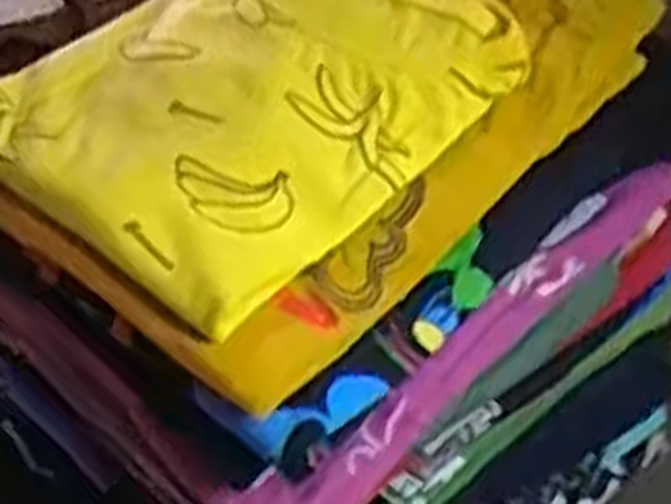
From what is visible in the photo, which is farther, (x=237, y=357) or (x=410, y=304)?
(x=410, y=304)

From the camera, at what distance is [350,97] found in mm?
564

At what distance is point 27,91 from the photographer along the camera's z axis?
57.0 centimetres

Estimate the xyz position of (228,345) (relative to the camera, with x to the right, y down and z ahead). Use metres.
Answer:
(-0.041, 0.036, 0.490)

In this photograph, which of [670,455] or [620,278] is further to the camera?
[670,455]

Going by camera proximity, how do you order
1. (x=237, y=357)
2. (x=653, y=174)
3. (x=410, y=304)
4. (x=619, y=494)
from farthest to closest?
(x=619, y=494), (x=653, y=174), (x=410, y=304), (x=237, y=357)

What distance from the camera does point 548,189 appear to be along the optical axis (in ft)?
1.92

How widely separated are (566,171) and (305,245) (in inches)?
5.47

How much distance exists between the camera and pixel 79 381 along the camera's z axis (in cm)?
59.0

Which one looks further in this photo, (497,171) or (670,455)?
(670,455)

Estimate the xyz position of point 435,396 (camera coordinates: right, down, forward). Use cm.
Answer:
(4.5, 6.6, 57.5)

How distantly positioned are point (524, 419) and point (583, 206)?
13.1cm

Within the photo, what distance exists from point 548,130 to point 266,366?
0.19m

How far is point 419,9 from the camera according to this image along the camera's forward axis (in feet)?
1.94

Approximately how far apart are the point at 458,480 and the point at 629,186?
17.3 centimetres

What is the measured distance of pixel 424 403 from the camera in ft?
1.87

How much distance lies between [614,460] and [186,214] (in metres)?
0.42

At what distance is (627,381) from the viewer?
0.76 meters

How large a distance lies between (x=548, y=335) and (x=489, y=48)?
0.484ft

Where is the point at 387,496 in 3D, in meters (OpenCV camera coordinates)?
(0.026, 0.120, 0.619)

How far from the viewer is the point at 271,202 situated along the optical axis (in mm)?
530

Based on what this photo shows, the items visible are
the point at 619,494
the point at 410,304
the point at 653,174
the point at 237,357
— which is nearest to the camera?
the point at 237,357

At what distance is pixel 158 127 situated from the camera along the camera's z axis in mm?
544
